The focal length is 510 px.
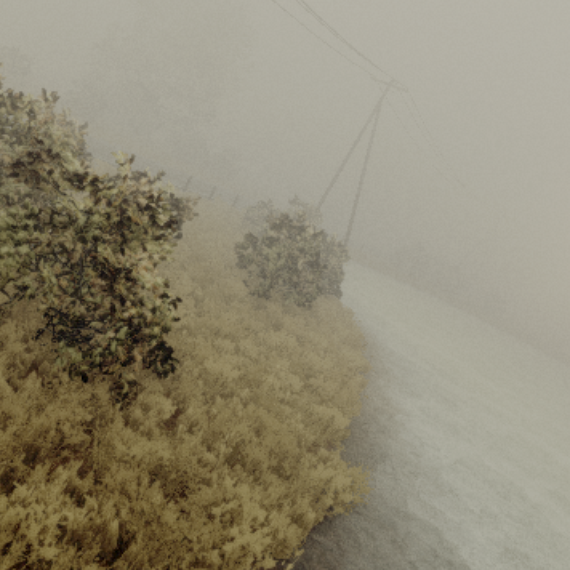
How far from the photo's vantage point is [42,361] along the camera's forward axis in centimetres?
719

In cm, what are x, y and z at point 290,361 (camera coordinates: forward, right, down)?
(1127, 8, 154)

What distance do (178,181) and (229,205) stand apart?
3993 mm

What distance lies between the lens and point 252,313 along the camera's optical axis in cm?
1294

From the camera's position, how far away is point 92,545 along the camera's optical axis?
503 cm

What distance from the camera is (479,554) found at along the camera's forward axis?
368 inches

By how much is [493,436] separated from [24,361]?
1416 centimetres

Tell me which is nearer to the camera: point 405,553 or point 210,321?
point 405,553

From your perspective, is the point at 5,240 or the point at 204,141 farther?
the point at 204,141

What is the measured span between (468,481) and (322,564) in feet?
20.8

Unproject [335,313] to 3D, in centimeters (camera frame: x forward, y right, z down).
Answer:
(1809, 166, 84)

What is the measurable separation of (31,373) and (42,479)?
1.85 meters

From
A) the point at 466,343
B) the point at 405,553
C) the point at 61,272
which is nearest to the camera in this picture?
the point at 61,272

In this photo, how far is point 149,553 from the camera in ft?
16.6

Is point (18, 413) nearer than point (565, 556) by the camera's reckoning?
Yes

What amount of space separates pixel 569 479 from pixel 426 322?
16687mm

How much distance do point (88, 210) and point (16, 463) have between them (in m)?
2.91

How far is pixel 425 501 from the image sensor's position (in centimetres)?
996

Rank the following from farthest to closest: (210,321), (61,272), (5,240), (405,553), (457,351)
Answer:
(457,351)
(210,321)
(405,553)
(61,272)
(5,240)

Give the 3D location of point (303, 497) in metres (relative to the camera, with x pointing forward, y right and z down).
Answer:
(7.48, 0.21, 2.80)
